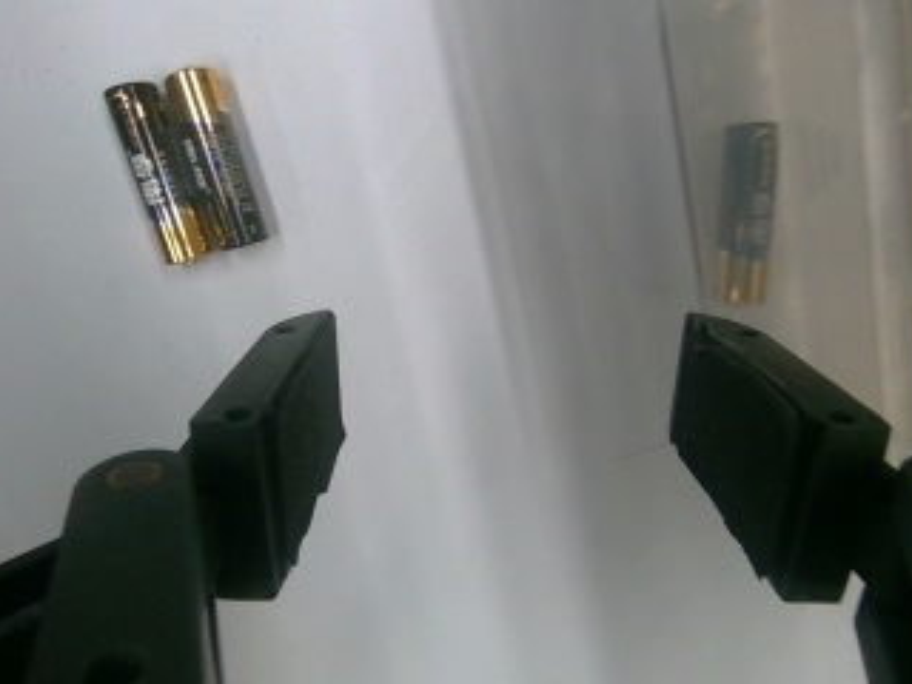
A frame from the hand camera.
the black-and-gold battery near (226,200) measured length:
1.9 in.
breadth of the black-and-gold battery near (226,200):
0.6 in.
